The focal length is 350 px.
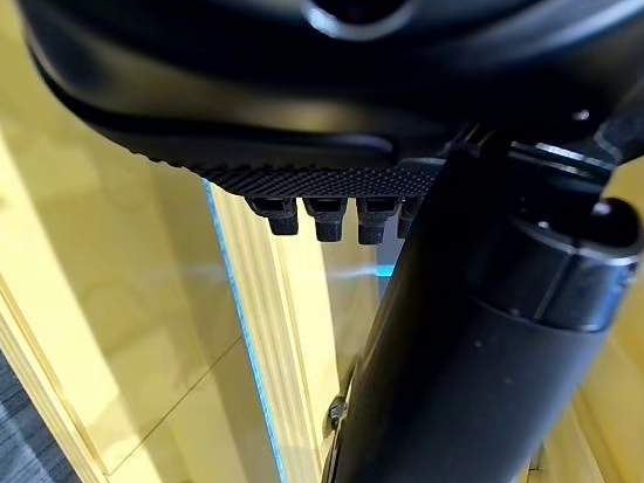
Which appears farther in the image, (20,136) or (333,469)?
(20,136)

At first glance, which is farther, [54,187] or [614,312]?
[54,187]

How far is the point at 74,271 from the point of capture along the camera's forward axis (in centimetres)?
57.5

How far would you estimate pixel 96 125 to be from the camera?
67 mm

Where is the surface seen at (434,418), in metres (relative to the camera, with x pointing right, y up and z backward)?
(0.022, -0.034, -0.065)

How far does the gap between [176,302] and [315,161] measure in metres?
0.740

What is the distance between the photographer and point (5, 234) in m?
0.503

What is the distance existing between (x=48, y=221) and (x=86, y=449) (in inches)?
14.44

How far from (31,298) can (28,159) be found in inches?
7.49

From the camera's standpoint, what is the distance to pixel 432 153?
0.201 feet

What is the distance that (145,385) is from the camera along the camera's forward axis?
26.70 inches

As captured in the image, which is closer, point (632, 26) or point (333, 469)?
point (632, 26)

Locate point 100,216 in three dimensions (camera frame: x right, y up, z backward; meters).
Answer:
(-0.351, 0.037, -0.608)

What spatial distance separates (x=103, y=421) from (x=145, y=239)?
31.5cm

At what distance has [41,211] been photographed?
540 mm

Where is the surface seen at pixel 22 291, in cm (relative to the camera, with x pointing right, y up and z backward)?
(-40.4, -7.0, -51.8)

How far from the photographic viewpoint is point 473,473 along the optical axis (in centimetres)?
6.8

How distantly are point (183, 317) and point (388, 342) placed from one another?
753mm

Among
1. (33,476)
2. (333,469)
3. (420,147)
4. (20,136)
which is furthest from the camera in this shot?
(33,476)

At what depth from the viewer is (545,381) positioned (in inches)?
2.25

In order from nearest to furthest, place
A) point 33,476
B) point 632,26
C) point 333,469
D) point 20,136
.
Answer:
point 632,26 → point 333,469 → point 20,136 → point 33,476

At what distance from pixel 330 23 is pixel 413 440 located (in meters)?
0.074

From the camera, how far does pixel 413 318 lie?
6.5cm
